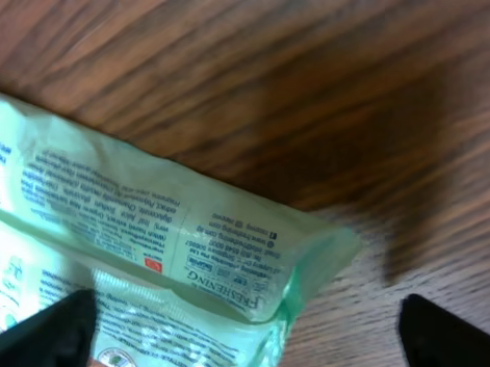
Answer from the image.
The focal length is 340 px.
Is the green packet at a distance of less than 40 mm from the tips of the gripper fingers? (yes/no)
no
